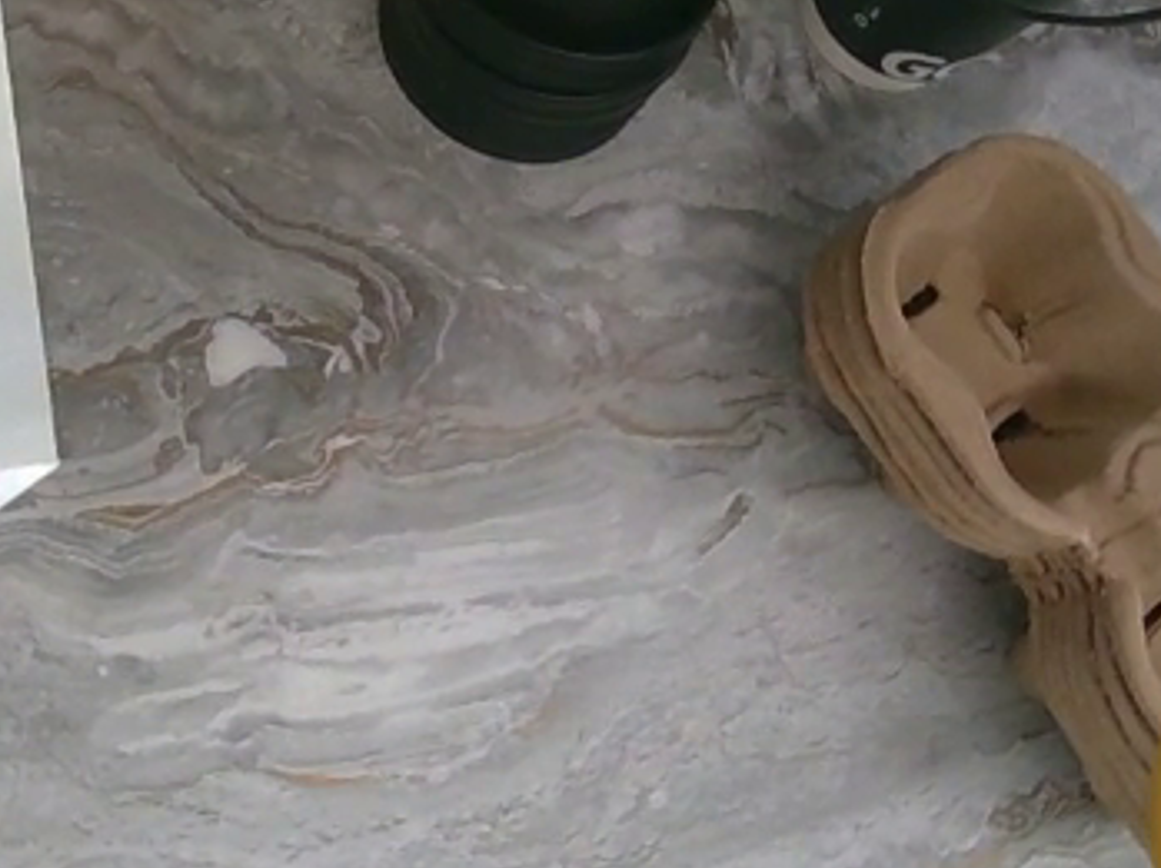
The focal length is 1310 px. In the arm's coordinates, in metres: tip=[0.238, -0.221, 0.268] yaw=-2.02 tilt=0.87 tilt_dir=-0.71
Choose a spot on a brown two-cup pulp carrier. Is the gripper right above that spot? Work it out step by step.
Brown two-cup pulp carrier: pixel (1009, 337)
Going straight down, the gripper lands at: (187, 805)
Gap right in the image ≈ 0.230 m
Gap up in the image ≈ 0.133 m
Image right, in the arm's axes = (cos(yaw), sin(yaw)) = (cos(-2.02), sin(-2.02)) = (-0.434, -0.901)
Image up, in the arm's axes = (-sin(yaw), cos(yaw)) = (0.901, -0.434)
Move = gap right × image right + gap up × image up = 0.230 × (-0.434, -0.901) + 0.133 × (0.901, -0.434) = (0.020, -0.265) m
Target = tip + move = (0.238, -0.221) + (0.020, -0.265) = (0.258, -0.486) m
Distance to move = √(0.020² + (-0.265)²) = 0.266 m
Lined up (within 0.02 m)? 0.266 ≥ 0.02, so no
